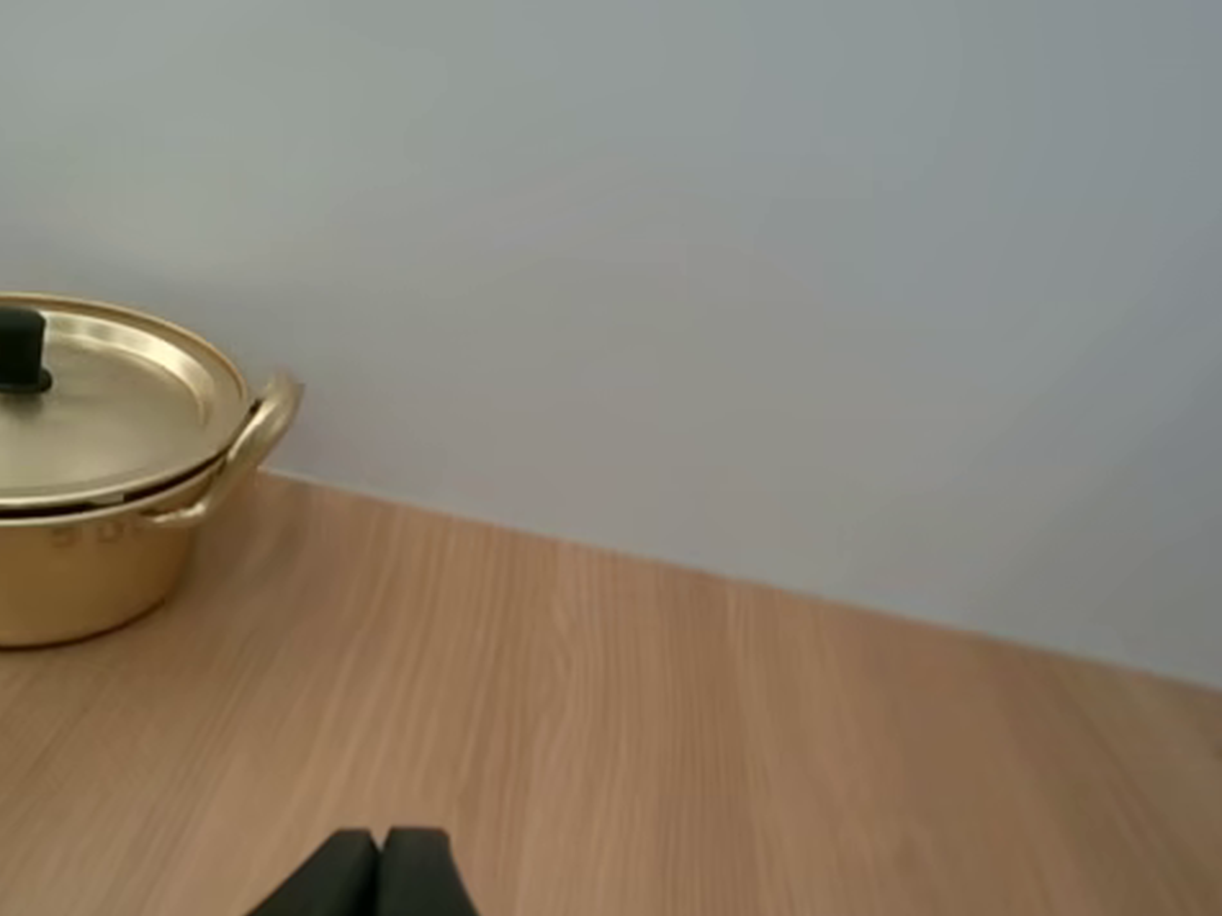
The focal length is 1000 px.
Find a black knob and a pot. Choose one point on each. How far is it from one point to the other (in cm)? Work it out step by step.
Black knob: pixel (11, 330), depth ≈ 34.9 cm
Pot: pixel (11, 461), depth ≈ 31.8 cm
Difference in the image plane ≈ 5.3 cm
Depth difference = 34.9 − 31.8 = 3.1 cm
Straight-line distance = √(difference in the image plane² + depth difference²) = √(5.3² + 3.1²) = 6.1 cm
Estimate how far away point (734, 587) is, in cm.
46.6
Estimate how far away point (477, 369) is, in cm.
45.9
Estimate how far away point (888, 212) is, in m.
0.397
